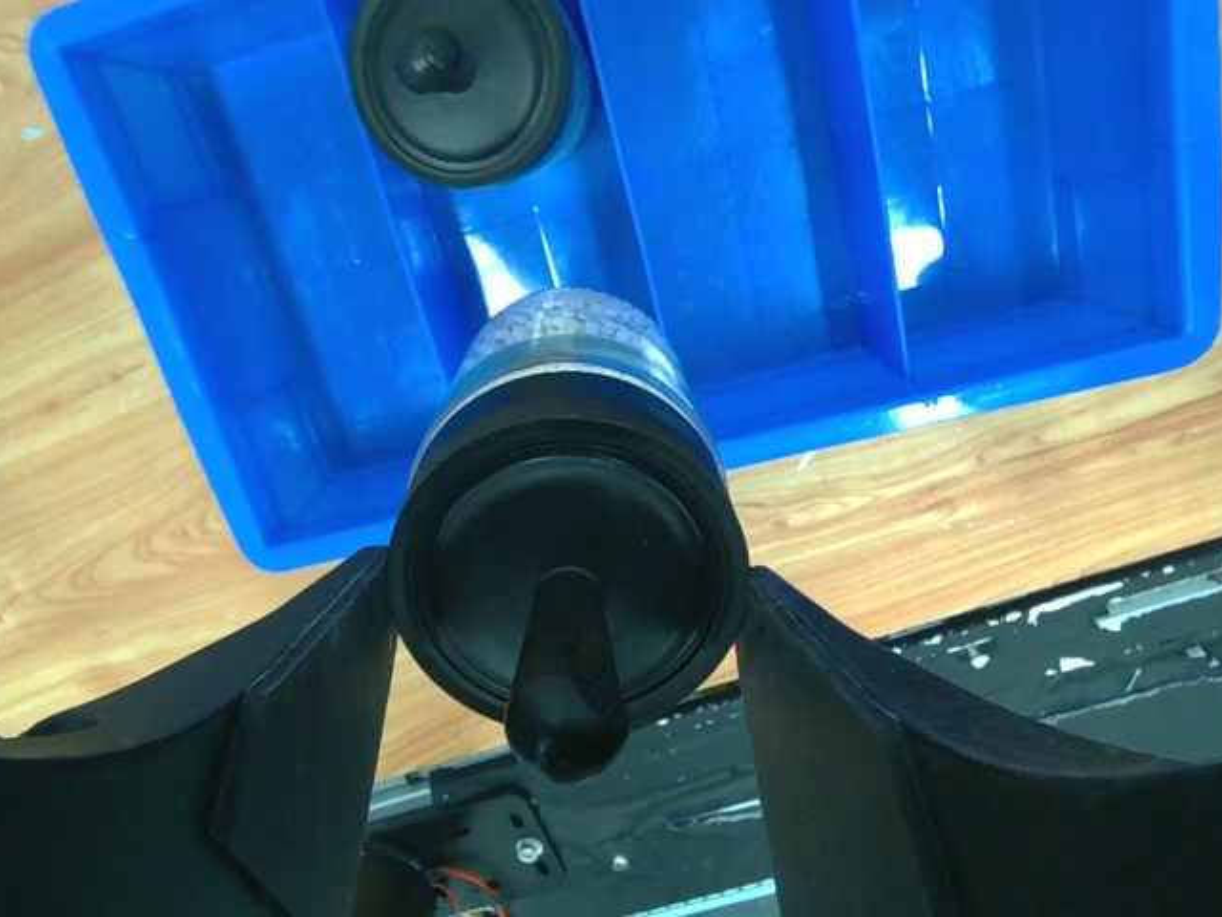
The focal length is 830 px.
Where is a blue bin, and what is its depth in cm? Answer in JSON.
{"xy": [951, 128], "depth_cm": 32.0}
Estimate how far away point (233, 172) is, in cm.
34.1
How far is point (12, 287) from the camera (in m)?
0.37
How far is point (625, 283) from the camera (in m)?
0.35
